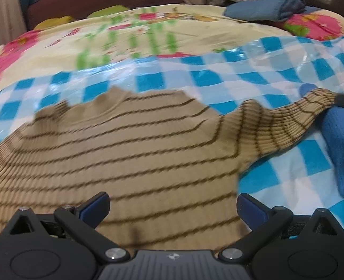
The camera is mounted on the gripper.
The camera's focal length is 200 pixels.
pixel 152,42 to the rolled grey-blue garment at 265,8 straight line: 492 millimeters
the flowered bedspread at 145,32 to the blue-and-white checked plastic sheet at 251,69 straight line: 304 millimeters
pixel 305,140 to pixel 290,167 straight line: 67 millimeters
